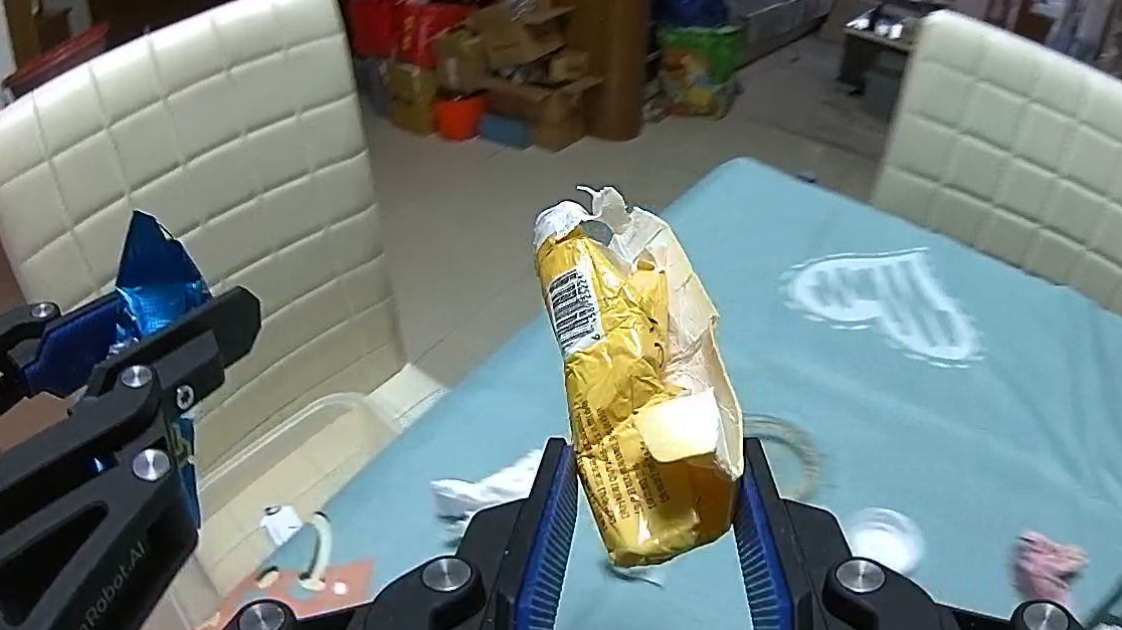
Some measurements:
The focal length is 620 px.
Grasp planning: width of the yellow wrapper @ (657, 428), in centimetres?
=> around 3.3 centimetres
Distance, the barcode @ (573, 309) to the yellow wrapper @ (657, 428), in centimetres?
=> around 3.5 centimetres
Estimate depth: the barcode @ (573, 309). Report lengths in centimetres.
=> around 13.5 centimetres
